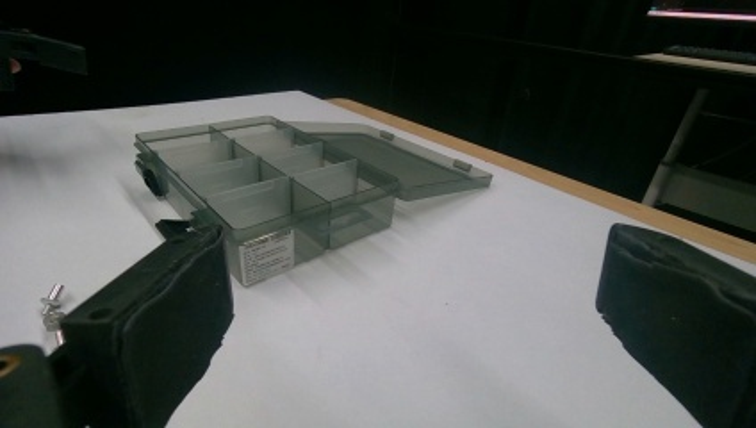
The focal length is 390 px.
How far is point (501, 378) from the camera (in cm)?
19.3
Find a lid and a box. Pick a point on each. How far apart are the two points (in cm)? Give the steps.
Lid: at (432, 173), depth ≈ 39.9 cm
Box: at (298, 182), depth ≈ 27.2 cm
Gap across the image ≈ 11.4 cm
Depth gap = 39.9 - 27.2 = 12.7 cm
Distance = √(gap across the image² + depth gap²) = √(11.4² + 12.7²) = 17.1 cm
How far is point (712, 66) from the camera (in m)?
0.857
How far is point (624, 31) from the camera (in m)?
1.507
